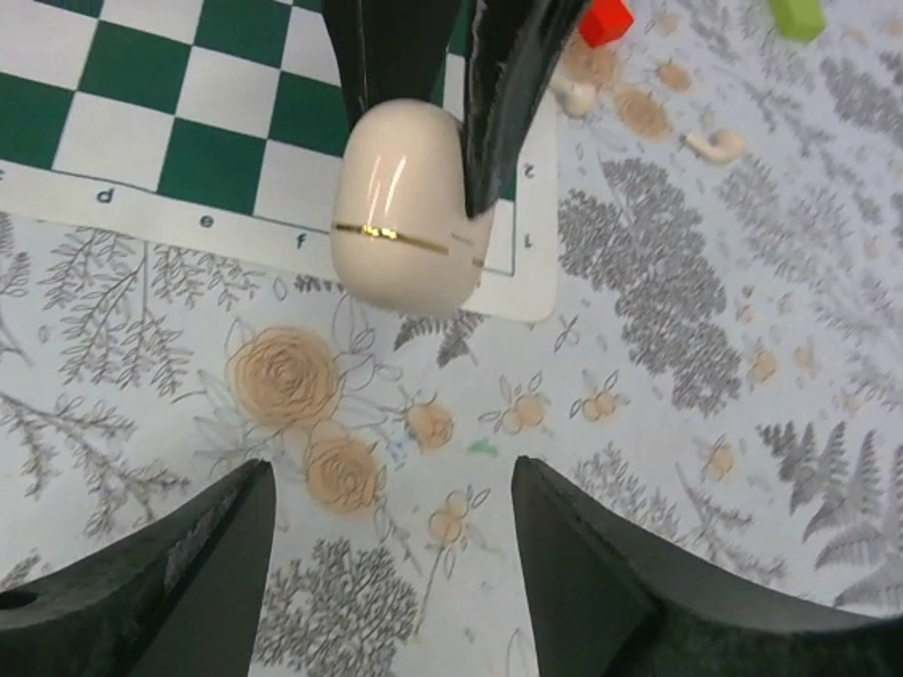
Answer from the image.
* **fingertips → the red block:** 12.0 in
* **the chessboard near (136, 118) L-R distance from jaws:** left 3.9 in
